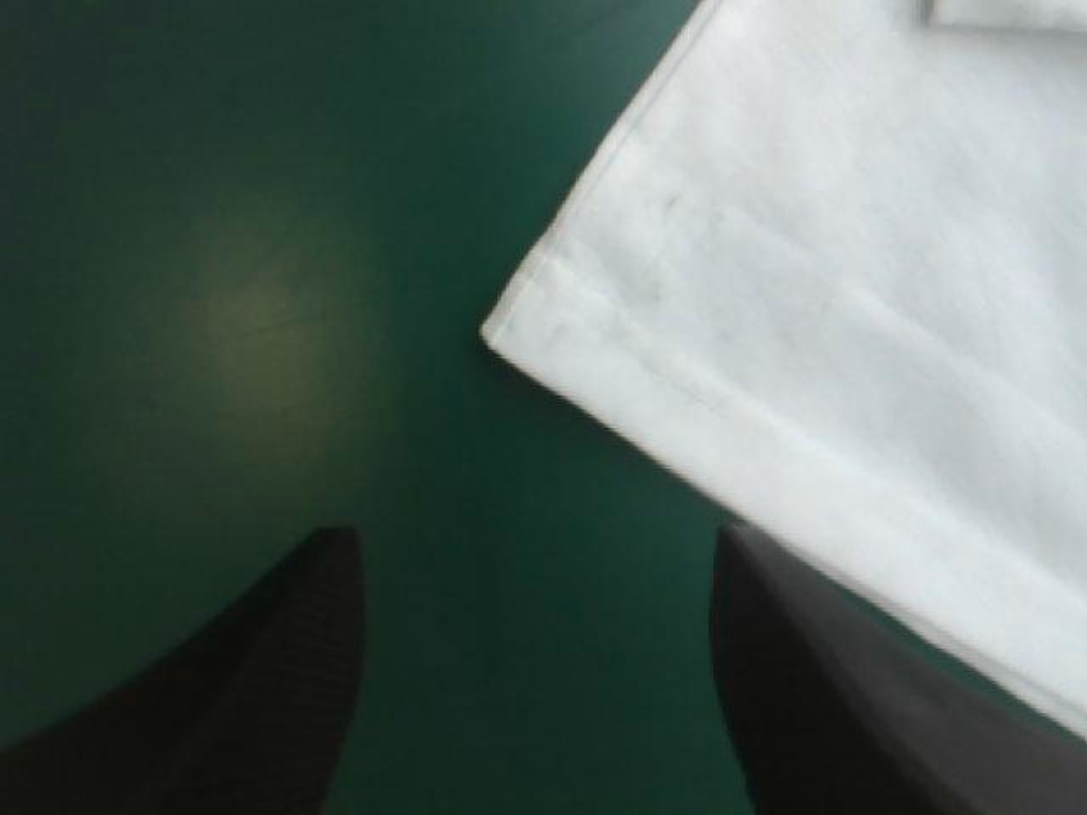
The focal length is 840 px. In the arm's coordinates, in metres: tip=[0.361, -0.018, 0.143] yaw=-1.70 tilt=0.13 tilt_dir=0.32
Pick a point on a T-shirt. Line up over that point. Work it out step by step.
T-shirt: pixel (816, 287)
Where the gripper would land: (559, 435)
Offset right in the image ≈ 0.053 m
Offset up in the image ≈ 0.032 m
Image right, in the arm's axes = (cos(yaw), sin(yaw)) = (cos(-1.70), sin(-1.70)) = (-0.129, -0.992)
Image up, in the arm's axes = (-sin(yaw), cos(yaw)) = (0.992, -0.129)
Move = offset right · image right + offset up · image up = 0.053 · (-0.129, -0.992) + 0.032 · (0.992, -0.129) = (0.025, -0.057) m
Goal = tip + move = (0.361, -0.018) + (0.025, -0.057) = (0.386, -0.075) m
Length of the move = √(0.025² + (-0.057)²) = 0.062 m
Lined up already (within 0.02 m)? 0.062 ≥ 0.02, so no
